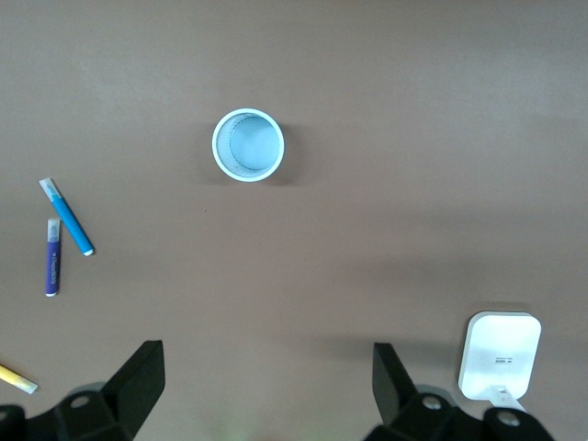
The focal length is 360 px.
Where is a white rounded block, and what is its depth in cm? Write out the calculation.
Position in the image: (498, 356)
Edge pixels: (463, 349), (533, 364)
Size in the image = √((533 - 463)² + (364 - 349)²) = 72 px
Real size ≈ 12.6 cm
Distance = focal length × real size / size in the image = 360 × 12.6 / 72 = 63.0 cm
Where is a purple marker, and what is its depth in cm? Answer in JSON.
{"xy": [53, 257], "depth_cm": 56.8}
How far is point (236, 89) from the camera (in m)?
0.517
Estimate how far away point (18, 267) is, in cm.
58.2
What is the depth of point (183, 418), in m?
0.653
